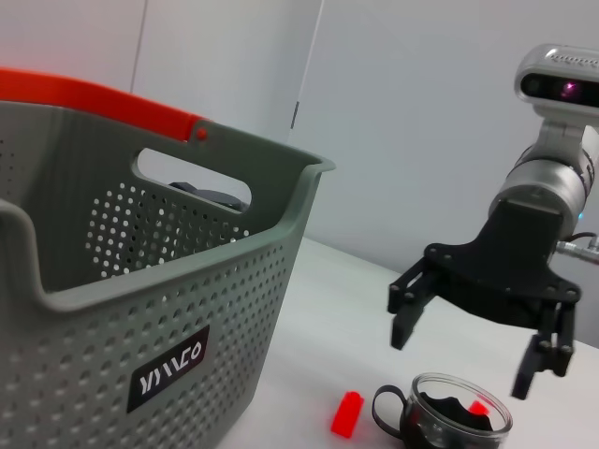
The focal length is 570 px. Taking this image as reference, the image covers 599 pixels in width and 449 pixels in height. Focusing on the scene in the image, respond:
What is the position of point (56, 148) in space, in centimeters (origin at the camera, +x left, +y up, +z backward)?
(19.6, 6.6, -47.6)

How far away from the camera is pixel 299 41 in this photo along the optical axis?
0.850 m

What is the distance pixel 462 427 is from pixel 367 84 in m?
0.569

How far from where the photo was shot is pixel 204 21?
0.631 metres

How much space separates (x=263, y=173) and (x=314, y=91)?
494 millimetres

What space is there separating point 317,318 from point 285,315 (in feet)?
0.122

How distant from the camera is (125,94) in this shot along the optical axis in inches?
18.77

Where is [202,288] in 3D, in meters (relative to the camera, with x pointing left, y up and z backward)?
(0.042, -0.028, -0.266)

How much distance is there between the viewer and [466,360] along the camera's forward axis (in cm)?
61.4

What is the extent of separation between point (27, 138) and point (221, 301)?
0.261 meters

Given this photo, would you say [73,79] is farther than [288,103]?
No

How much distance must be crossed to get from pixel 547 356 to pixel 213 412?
0.207 m

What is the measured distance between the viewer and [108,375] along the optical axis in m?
0.227

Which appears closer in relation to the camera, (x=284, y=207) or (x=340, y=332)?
(x=284, y=207)

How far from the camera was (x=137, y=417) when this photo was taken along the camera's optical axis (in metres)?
0.259

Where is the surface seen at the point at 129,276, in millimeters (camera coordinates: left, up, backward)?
(62, -18, -217)

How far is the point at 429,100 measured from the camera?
2.727 feet

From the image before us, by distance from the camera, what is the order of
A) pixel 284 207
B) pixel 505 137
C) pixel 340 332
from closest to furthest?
1. pixel 284 207
2. pixel 340 332
3. pixel 505 137

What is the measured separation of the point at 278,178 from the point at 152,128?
0.125 metres

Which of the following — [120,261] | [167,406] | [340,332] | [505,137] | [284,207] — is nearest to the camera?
[167,406]

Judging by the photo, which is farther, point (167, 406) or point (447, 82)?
point (447, 82)

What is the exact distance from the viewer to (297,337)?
0.560 metres

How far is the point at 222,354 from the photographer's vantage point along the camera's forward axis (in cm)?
32.2
